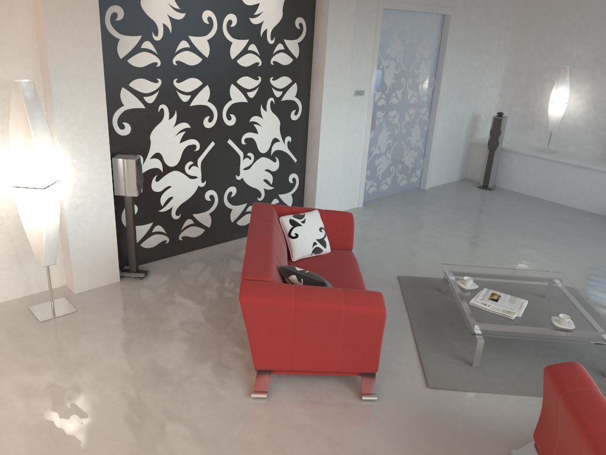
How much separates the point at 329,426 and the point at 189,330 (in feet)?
4.68

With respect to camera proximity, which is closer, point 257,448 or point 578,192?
point 257,448

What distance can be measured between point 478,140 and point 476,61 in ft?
4.10

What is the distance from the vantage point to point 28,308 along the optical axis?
4203 millimetres

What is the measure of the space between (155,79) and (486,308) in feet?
11.0

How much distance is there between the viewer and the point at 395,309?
14.8 ft

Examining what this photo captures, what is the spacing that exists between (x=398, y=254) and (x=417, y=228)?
886 mm

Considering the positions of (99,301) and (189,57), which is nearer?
(99,301)

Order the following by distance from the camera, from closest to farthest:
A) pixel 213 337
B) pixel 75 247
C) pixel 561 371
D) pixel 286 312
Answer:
pixel 561 371 → pixel 286 312 → pixel 213 337 → pixel 75 247

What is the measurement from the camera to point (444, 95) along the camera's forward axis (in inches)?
299

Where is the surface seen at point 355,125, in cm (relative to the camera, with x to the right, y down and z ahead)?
(65, -127, 651)

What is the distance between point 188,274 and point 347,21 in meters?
3.14

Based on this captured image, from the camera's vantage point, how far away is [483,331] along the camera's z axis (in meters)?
3.72

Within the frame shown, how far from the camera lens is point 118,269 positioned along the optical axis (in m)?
4.67

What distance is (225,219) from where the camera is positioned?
558 cm

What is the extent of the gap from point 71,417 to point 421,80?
603 cm

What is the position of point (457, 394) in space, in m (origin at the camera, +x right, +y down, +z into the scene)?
(1.03, 1.12, 3.51)

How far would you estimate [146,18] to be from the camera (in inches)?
172

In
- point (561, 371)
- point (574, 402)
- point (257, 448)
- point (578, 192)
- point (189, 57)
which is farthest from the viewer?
point (578, 192)

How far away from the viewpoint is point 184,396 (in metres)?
3.34

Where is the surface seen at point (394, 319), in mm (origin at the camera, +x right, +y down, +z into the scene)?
(763, 763, 4377)

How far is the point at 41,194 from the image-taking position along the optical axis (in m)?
3.73

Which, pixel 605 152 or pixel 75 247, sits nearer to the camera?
pixel 75 247
